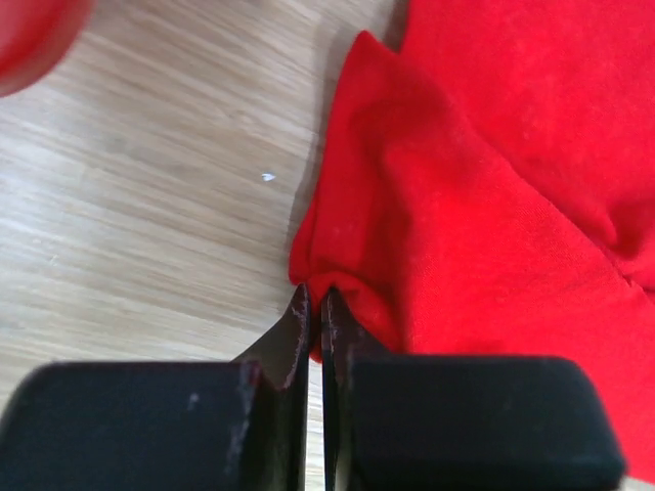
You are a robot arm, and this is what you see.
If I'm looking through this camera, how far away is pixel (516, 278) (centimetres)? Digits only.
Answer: 17.1
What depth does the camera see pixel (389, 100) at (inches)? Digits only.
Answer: 5.3
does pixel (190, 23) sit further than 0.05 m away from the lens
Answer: Yes.
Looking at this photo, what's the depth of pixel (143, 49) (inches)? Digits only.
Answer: 4.5
